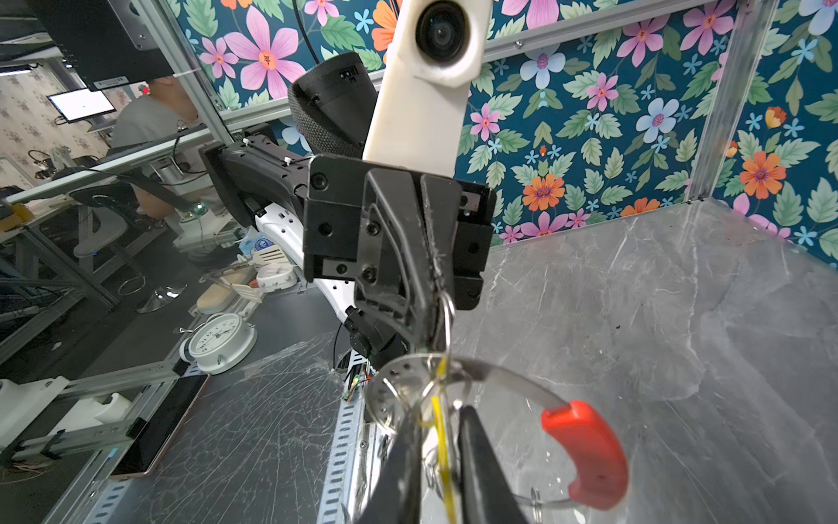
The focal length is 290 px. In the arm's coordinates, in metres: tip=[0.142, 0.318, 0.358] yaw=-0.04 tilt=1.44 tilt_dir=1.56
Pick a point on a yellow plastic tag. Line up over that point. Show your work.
Yellow plastic tag: pixel (442, 453)
Where the gripper would land: (435, 420)
Offset right in the image ≈ 0.002 m
Offset up in the image ≈ -0.011 m
Image right, in the arm's axes = (cos(yaw), sin(yaw)) = (cos(-0.04), sin(-0.04)) = (0.999, -0.040)
Image up, in the arm's axes = (-sin(yaw), cos(yaw)) = (0.040, 0.999)
Move = offset right · image right + offset up · image up = 0.002 · (0.999, -0.040) + (-0.011) · (0.040, 0.999) = (0.002, -0.011) m
New position = tip + move = (0.142, 0.318) + (0.002, -0.011) = (0.144, 0.307) m
Length of the move = √(0.002² + (-0.011)²) = 0.011 m
Already lined up (within 0.02 m)? 0.011 < 0.02, so yes
